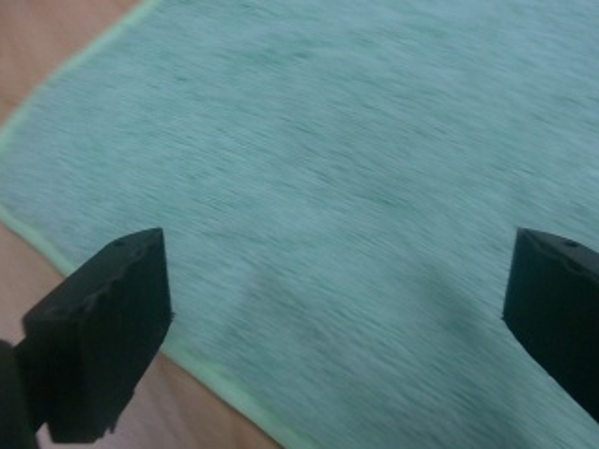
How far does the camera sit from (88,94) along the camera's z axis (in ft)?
0.540

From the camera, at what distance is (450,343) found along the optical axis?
0.115 meters

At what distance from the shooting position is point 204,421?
0.363ft

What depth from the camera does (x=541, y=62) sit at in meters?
0.158

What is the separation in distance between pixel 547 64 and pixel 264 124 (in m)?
0.113

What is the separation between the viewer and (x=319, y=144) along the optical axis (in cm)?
14.7

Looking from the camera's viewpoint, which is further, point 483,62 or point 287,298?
point 483,62

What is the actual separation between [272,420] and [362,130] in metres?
0.100

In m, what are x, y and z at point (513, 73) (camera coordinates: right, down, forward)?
(0.083, -0.059, 0.157)

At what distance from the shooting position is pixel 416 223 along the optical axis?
0.432 ft

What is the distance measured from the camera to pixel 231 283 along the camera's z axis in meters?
0.127

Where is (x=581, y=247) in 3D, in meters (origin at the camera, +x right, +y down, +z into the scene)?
(0.055, 0.005, 0.079)

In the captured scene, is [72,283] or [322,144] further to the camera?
[322,144]

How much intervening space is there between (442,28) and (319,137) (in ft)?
0.248

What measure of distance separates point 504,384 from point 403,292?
36mm

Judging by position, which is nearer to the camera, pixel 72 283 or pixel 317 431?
pixel 72 283

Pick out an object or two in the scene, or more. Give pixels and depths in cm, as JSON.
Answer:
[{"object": "cloth", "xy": [373, 141], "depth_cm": 14.6}]

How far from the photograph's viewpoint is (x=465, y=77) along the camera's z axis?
157mm
